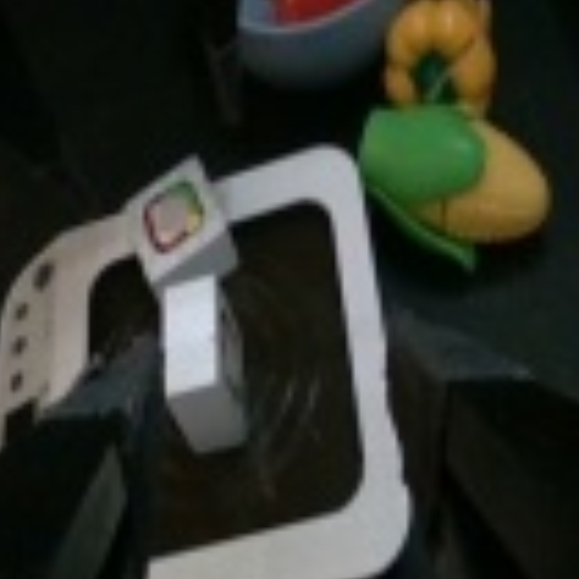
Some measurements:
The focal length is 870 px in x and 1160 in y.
point-to-point distance the surface at (x=52, y=212)–the surface at (x=79, y=113):
53 millimetres
point-to-point distance the surface at (x=63, y=476)–the surface at (x=256, y=361):
253 millimetres
point-to-point distance the surface at (x=146, y=201)–the surface at (x=355, y=322):
100 millimetres
the surface at (x=510, y=8) range from camera:
444 millimetres
farther of the surface at (x=256, y=361) and the surface at (x=79, y=113):
The surface at (x=79, y=113)
farther item, the surface at (x=52, y=212) vs the surface at (x=63, y=476):
The surface at (x=52, y=212)
